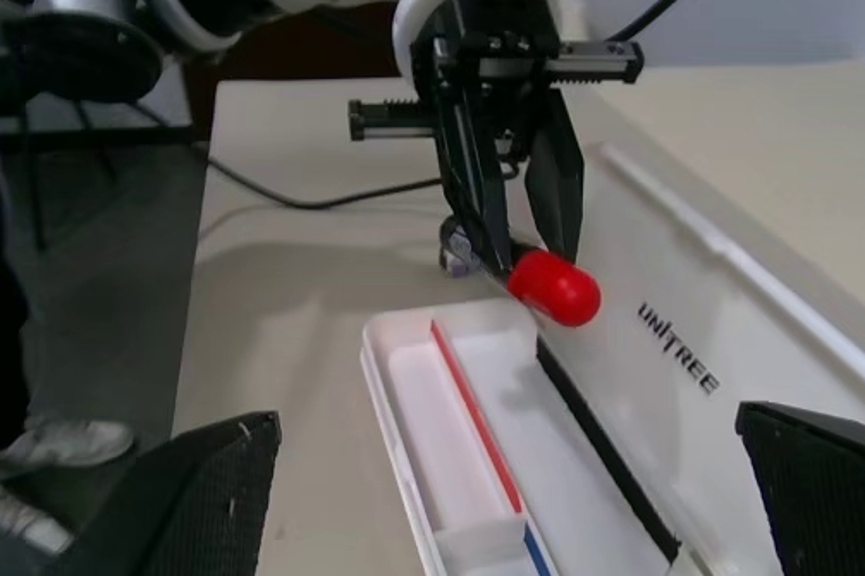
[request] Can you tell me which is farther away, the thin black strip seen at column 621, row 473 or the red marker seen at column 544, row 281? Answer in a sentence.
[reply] Checking the thin black strip seen at column 621, row 473 against the red marker seen at column 544, row 281, the farther from the camera turns out to be the thin black strip.
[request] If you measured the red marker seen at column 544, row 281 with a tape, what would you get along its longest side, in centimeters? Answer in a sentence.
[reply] End to end, the red marker seen at column 544, row 281 spans about 3.1 centimeters.
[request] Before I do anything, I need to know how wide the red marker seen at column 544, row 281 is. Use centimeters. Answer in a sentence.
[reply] The red marker seen at column 544, row 281 has a width of 1.7 centimeters.
